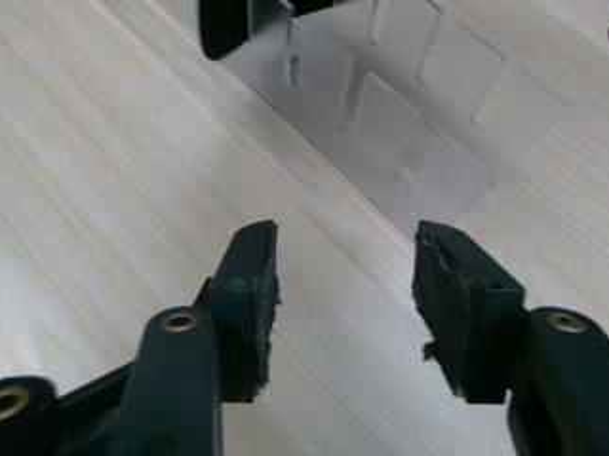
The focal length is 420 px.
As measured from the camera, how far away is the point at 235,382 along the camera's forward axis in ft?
0.258

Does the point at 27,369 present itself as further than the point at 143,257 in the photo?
No

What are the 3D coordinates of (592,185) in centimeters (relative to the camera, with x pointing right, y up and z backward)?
(17.9, 2.7, -25.3)

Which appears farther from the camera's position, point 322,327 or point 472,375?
point 322,327

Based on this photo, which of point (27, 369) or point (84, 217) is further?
point (84, 217)

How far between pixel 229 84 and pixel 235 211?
87 millimetres

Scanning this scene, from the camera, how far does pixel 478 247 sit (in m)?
0.086

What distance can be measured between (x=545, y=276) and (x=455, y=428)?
96 mm

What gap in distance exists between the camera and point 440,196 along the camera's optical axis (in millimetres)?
180

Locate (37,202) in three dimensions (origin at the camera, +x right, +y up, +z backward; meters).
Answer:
(-0.125, 0.012, -0.194)

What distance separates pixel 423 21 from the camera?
219 millimetres

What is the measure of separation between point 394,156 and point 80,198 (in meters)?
0.149

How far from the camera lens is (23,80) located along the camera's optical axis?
0.737 ft

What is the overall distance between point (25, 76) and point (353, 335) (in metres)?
0.222

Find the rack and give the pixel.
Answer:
(410, 103)

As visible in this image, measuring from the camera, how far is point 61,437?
6.2 centimetres

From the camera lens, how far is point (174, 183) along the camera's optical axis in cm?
20.9

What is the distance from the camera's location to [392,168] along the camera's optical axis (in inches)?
7.60
